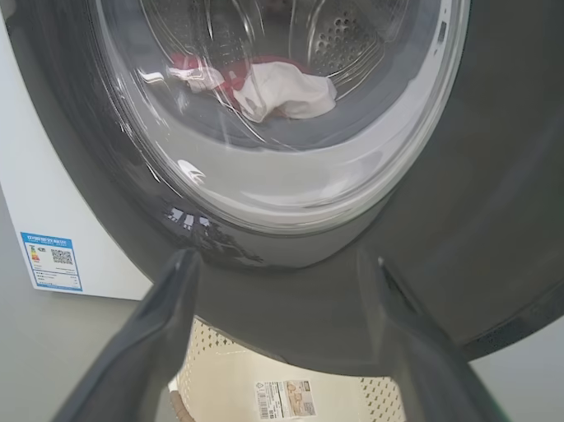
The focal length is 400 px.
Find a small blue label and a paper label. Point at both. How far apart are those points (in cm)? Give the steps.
Small blue label: pixel (50, 251), depth ≈ 56.3 cm
Paper label: pixel (284, 395), depth ≈ 58.1 cm
Difference across the image ≈ 39.0 cm
Depth difference = 58.1 - 56.3 = 1.8 cm
Total distance = sqrt(difference across the image^2 + depth difference^2) = sqrt(39.0^2 + 1.8^2) = 39.0 cm
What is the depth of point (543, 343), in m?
0.742
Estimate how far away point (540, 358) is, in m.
0.715
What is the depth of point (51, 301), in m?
0.631
